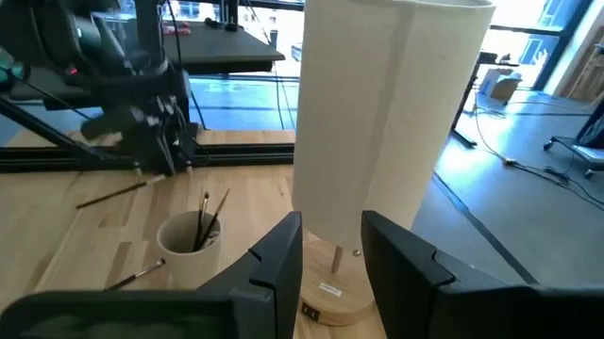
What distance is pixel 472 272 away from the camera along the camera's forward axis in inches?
2.44

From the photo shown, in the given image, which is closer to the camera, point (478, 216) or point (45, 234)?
point (45, 234)

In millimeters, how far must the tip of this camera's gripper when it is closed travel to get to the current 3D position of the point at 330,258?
401

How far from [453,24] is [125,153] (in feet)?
2.39

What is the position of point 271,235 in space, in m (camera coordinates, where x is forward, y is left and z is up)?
(0.082, 0.010, -0.018)

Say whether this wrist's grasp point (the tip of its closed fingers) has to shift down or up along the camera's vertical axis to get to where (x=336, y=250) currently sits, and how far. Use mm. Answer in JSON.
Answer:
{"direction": "down", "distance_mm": 100}

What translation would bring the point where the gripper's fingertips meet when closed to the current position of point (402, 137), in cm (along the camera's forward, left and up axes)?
(14.3, -6.8, 4.5)

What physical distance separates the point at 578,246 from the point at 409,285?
254.7 centimetres

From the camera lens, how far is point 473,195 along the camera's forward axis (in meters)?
2.25

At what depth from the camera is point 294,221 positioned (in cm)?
9.3

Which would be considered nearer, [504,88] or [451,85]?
[451,85]

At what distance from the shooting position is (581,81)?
4.23 meters

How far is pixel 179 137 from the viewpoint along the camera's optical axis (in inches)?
28.08

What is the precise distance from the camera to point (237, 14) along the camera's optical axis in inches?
53.72

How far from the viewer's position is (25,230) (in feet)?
1.66

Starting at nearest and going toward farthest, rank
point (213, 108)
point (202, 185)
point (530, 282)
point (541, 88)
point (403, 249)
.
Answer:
point (403, 249) < point (202, 185) < point (530, 282) < point (213, 108) < point (541, 88)

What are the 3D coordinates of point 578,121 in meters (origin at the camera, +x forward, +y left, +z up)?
(3.804, -3.414, 0.613)

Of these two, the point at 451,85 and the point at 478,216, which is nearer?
the point at 451,85

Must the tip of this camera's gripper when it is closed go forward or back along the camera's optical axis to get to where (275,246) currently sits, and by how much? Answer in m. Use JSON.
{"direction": "back", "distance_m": 0.034}

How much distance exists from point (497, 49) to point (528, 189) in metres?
2.52

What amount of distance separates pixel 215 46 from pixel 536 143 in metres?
3.39

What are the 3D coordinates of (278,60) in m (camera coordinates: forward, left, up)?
(1.094, 0.105, 0.392)

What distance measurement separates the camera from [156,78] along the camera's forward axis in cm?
37.6

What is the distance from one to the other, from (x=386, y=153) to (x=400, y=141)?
0.59 inches

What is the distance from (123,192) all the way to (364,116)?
0.56 m

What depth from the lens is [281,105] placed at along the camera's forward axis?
10.410ft

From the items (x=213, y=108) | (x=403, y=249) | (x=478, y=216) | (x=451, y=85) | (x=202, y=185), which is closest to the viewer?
(x=403, y=249)
